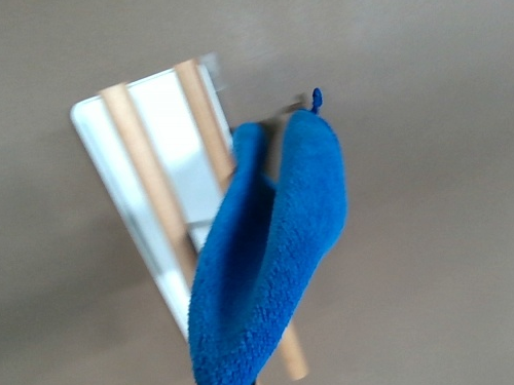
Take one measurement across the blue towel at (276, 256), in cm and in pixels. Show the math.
Real size ≈ 4.9 cm
Edges: (208, 237), (316, 267)
Size in the image = √((316 - 208)² + (267 - 237)²) = 112 px
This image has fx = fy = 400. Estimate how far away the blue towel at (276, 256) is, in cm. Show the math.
Depth = focal length × real size / size in the image = 400 × 4.9 / 112 = 17.5 cm
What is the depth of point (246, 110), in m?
0.34
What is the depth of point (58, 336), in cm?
33.8
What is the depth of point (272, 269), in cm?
14.6
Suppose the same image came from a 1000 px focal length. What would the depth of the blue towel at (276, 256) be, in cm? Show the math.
Depth = focal length × real size / size in the image = 1000 × 4.9 / 112 = 43.8 cm
